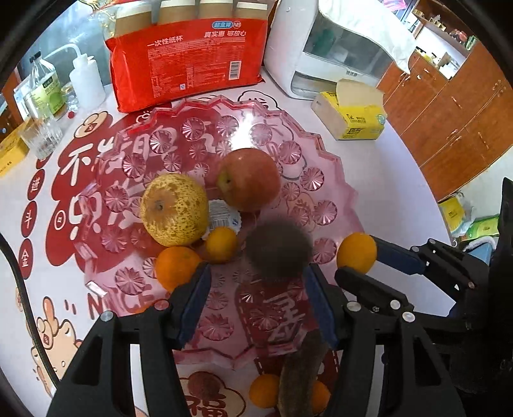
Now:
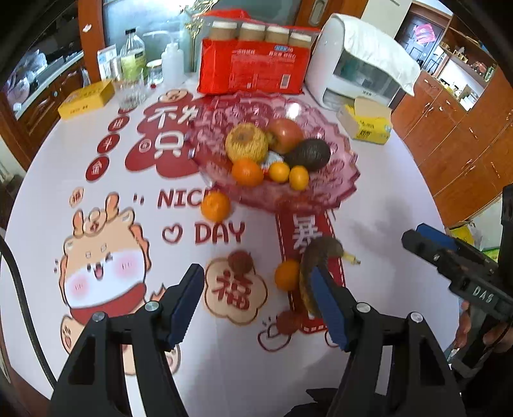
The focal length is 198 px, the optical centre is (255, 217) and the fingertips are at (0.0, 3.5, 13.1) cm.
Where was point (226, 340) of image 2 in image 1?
out of view
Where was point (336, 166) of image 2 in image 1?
[324, 215]
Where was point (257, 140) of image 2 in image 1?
[183, 210]
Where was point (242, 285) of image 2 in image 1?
[215, 401]
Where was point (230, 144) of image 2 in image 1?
[144, 221]
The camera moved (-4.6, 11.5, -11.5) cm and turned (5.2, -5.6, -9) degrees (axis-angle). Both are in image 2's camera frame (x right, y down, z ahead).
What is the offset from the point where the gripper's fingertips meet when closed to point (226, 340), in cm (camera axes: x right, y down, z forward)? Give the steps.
In image 1: out of view, so can't triangulate
Depth by eye: about 20.7 cm
Right of the camera: about -3.5 cm
Down from the camera: about 15.1 cm
From the fingertips = (right, down, depth) - fingertips = (-3.5, 15.1, 20.7) - (0.0, 3.5, 13.1) = (-3.5, 11.6, 7.6) cm
Between the fingers? no
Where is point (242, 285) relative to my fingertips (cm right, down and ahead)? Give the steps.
In image 1: (215, 401)
Lens distortion: too large to triangulate
Depth by eye: about 24.2 cm
Right of the camera: about -1.6 cm
Down from the camera: about 8.7 cm
From the fingertips = (right, down, depth) - fingertips = (-1.6, 8.7, 24.2) - (0.0, 3.5, 13.1) = (-1.6, 5.2, 11.1) cm
Between the fingers? no
